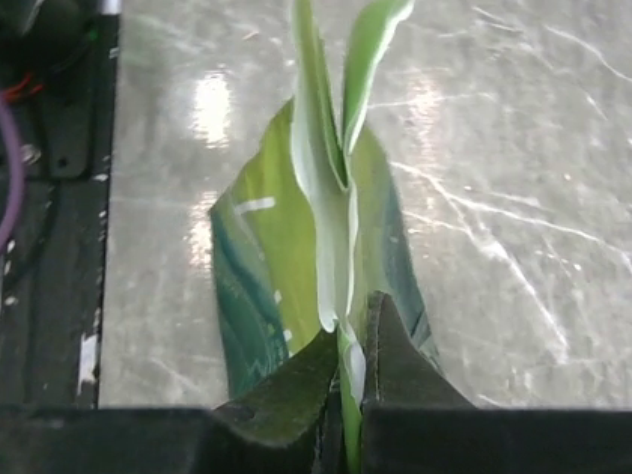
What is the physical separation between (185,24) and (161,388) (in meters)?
0.25

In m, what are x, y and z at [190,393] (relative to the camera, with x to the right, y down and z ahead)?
(-0.081, 0.102, 0.399)

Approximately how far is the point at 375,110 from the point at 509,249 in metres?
0.14

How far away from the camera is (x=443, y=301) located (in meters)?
0.40

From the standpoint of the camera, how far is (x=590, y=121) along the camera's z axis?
16.07 inches

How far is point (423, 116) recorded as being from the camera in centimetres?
41.4

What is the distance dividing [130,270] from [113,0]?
0.624 ft

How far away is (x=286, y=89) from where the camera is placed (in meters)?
0.42

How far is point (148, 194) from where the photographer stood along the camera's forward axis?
416 millimetres

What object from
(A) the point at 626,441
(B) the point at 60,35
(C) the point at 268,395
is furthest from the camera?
(B) the point at 60,35

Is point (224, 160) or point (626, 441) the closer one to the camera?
point (626, 441)

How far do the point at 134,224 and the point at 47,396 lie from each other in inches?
4.80

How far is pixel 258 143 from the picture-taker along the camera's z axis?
41.6 cm

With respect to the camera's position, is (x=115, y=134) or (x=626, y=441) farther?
(x=115, y=134)

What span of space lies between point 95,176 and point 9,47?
0.09 metres

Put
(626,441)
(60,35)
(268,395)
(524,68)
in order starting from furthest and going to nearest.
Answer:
(524,68), (60,35), (268,395), (626,441)

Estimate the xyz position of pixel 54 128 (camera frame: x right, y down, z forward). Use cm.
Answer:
(-17.2, -7.2, 41.5)

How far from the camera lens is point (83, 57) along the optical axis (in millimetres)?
419

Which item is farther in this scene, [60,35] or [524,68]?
[524,68]

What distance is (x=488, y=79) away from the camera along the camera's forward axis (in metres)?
0.41

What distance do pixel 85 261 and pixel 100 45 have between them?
149 millimetres

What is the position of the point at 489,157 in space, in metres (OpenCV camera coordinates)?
(0.123, -0.057, 0.408)

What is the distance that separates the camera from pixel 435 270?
1.315 feet
